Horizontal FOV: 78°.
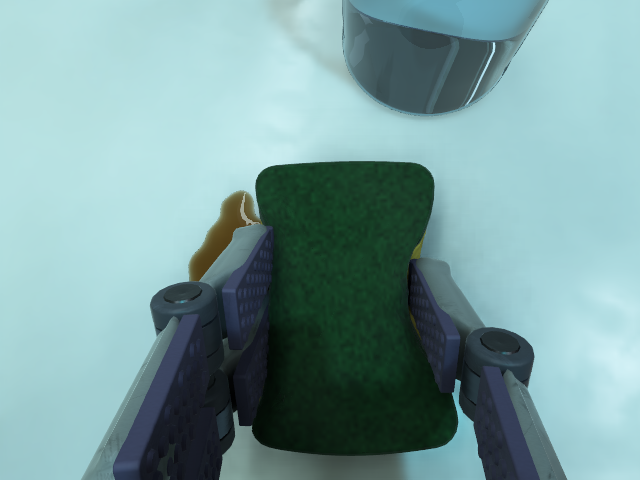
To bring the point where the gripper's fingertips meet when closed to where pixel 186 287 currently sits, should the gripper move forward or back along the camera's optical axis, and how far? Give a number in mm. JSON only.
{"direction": "back", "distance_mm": 36}

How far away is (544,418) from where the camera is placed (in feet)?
0.483

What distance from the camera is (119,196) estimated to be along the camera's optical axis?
0.584ft

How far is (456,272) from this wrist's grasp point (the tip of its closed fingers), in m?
0.058

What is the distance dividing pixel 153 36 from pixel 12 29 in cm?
7.5

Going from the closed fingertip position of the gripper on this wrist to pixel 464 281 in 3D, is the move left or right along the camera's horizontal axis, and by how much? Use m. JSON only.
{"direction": "right", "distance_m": 0.051}

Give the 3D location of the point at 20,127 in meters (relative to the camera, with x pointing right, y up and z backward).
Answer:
(-0.143, 0.054, -0.189)

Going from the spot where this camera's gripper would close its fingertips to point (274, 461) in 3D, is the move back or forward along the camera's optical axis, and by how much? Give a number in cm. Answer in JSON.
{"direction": "forward", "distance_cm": 1.8}

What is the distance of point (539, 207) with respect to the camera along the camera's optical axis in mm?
166

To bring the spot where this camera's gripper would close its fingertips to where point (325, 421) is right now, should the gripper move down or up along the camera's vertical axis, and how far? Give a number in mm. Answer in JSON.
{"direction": "down", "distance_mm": 34}

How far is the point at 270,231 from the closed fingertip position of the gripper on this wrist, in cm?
3.5

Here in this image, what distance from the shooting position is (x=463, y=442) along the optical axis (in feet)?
0.482

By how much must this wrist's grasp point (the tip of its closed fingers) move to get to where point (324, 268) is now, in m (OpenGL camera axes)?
(-0.006, 0.012, -0.002)

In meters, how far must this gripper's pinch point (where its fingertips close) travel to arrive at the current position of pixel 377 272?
0.016

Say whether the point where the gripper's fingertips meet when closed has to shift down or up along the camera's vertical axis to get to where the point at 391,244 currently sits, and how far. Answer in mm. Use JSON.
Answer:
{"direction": "up", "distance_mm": 20}

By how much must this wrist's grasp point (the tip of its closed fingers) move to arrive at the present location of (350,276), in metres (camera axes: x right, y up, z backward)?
(0.003, 0.009, -0.001)

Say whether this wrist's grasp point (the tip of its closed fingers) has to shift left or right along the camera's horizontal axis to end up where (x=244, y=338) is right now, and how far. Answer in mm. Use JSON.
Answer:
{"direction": "left", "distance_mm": 27}

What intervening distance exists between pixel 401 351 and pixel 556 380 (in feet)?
0.231

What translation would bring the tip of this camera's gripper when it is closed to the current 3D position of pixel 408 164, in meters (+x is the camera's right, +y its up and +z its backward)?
(0.024, 0.048, -0.009)

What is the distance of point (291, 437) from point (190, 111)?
146mm
